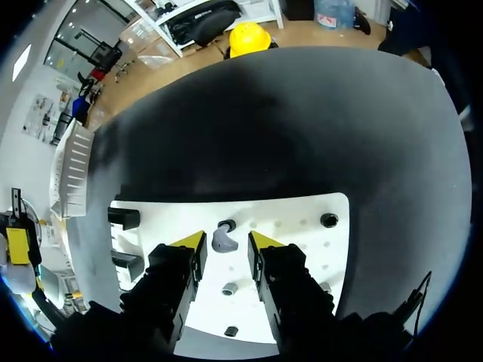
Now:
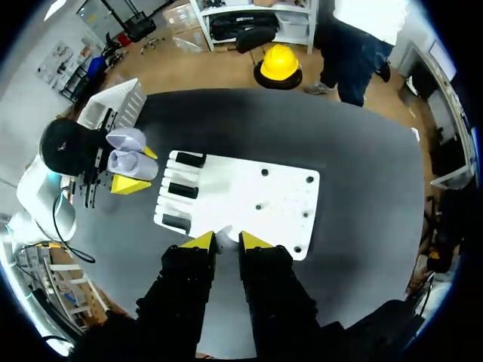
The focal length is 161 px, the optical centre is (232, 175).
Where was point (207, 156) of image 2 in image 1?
[141, 205]
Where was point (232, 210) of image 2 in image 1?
hidden
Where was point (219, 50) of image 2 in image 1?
[189, 54]
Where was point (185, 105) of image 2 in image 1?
[119, 131]
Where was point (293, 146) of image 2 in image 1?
[280, 148]
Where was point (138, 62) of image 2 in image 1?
[116, 91]
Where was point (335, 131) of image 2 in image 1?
[352, 94]
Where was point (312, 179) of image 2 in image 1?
[333, 218]
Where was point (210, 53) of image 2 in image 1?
[180, 59]
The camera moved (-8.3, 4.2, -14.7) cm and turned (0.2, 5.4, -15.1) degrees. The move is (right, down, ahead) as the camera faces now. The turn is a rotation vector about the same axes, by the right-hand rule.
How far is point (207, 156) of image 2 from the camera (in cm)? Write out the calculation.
In image 1: (141, 205)
Lens distortion: too large to triangulate
Estimated depth: about 30.4 cm
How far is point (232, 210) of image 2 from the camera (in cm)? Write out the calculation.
In image 1: hidden, so can't triangulate
Estimated depth: about 27.1 cm
